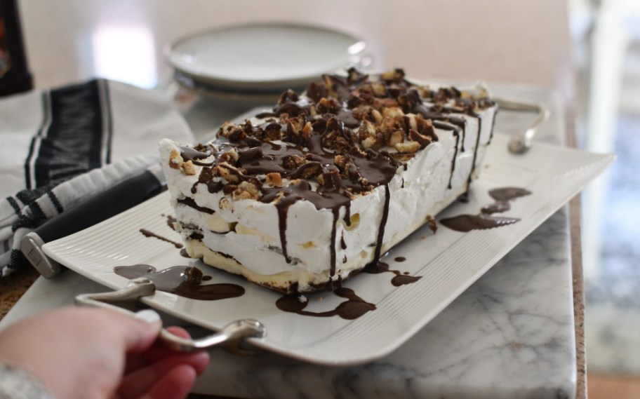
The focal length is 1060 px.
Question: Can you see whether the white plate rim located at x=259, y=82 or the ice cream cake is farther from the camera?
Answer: The white plate rim

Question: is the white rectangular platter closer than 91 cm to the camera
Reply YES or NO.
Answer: YES

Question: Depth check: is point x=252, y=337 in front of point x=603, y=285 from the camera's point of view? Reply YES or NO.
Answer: YES

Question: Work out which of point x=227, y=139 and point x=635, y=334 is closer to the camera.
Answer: Point x=227, y=139

